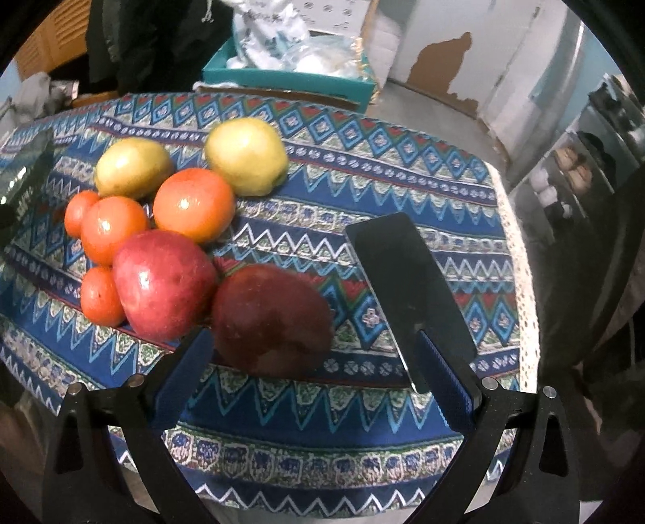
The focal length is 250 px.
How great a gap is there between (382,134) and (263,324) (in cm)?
26.1

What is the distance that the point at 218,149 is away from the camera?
7.11 inches

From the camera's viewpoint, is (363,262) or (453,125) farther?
(453,125)

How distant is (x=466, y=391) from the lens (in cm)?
6.0

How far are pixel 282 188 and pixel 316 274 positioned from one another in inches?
3.69

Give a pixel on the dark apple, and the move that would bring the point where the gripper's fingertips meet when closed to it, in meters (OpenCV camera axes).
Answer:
[272, 320], offset (-0.021, -0.006, -0.007)

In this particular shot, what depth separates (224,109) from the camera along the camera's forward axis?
254mm

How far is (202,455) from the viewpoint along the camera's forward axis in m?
0.11

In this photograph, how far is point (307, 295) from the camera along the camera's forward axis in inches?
5.30

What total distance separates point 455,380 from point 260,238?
182mm

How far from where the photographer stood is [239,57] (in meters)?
0.43

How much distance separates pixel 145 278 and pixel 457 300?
246mm

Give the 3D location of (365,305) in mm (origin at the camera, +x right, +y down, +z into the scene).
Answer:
(43, 36, 196)

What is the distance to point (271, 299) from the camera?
0.411 feet

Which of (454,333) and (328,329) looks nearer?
(328,329)

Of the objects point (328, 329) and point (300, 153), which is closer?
point (328, 329)

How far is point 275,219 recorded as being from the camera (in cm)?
22.1

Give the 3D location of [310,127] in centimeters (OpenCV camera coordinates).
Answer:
(-0.2, -15.4, 26.1)
